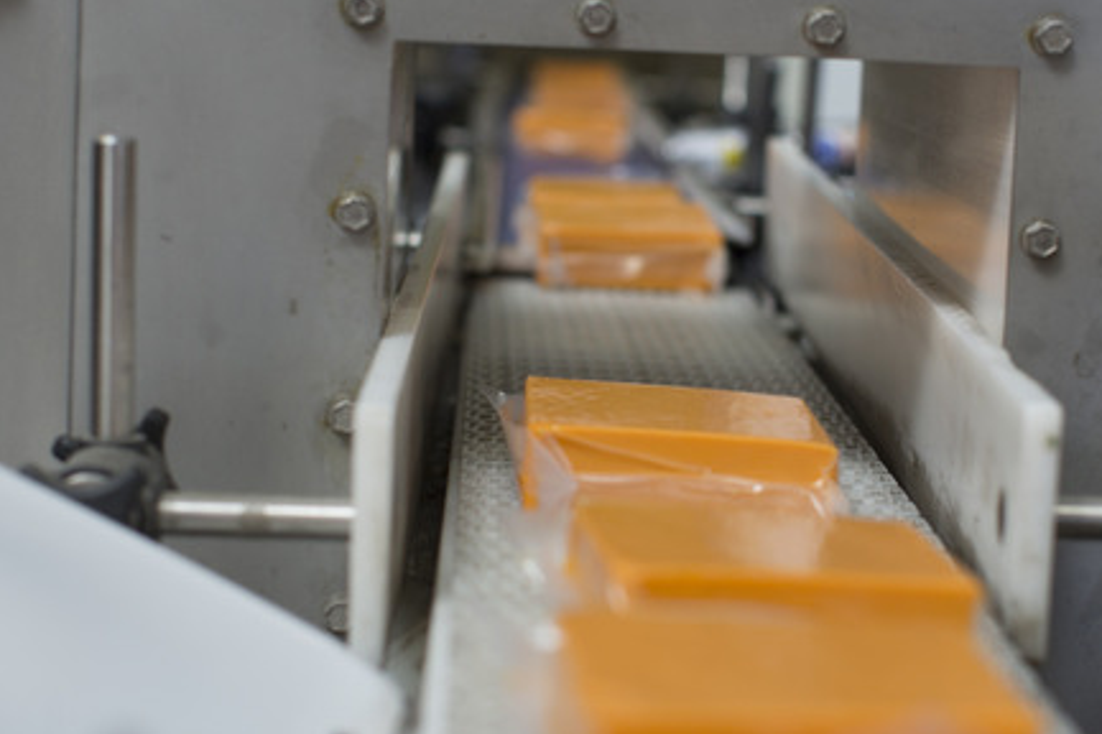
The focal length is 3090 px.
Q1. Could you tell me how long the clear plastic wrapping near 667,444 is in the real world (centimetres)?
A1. I make the clear plastic wrapping near 667,444 about 10.8 cm.

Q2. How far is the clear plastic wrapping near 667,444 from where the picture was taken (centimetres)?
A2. 100.3 cm, roughly.

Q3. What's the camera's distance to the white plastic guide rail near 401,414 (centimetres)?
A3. 99.9 cm or so.

